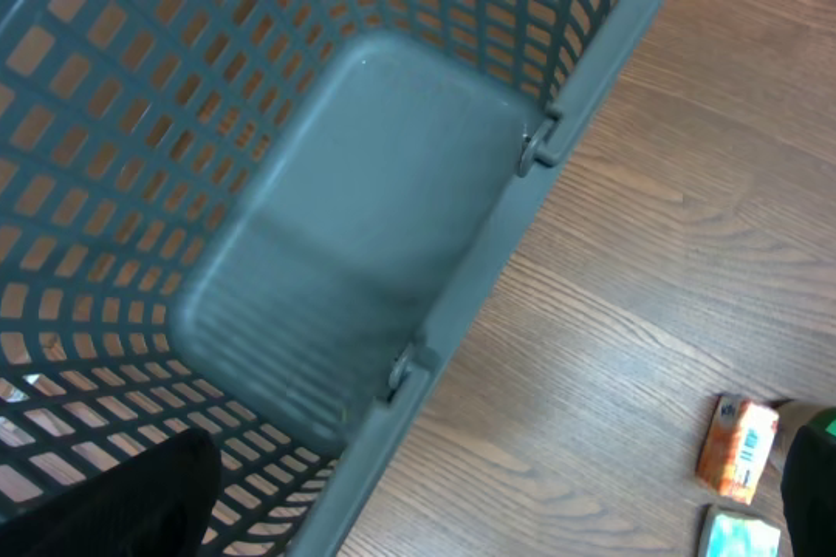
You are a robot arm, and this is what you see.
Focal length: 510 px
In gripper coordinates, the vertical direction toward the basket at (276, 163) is down.
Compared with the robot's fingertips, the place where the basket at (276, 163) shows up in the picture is higher.
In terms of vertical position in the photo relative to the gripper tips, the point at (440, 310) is further up.
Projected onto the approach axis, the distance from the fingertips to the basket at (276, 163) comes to 0.393 m.
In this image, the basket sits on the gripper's left.
